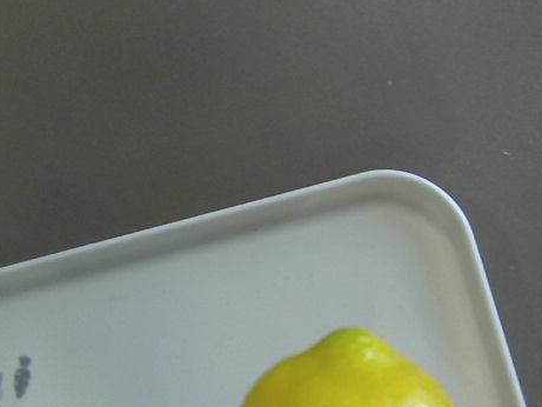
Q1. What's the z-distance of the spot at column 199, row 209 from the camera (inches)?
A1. About 9.3in.

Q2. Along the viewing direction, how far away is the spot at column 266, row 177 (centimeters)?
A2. 23.3cm, roughly.

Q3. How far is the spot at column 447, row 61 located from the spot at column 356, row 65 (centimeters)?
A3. roughly 3.8cm

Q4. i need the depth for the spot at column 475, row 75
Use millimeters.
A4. 226mm.

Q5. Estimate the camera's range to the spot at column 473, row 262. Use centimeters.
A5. Its depth is about 20.6cm.

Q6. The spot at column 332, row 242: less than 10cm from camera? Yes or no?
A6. no

